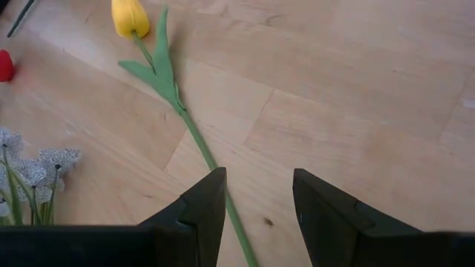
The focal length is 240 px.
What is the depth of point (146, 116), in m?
0.216
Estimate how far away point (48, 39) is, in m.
0.349
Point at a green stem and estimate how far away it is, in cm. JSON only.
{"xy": [249, 255], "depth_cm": 14.4}
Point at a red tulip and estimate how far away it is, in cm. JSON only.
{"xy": [7, 69], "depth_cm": 34.5}
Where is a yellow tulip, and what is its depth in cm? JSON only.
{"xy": [129, 14], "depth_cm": 22.9}
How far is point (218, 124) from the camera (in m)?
0.182
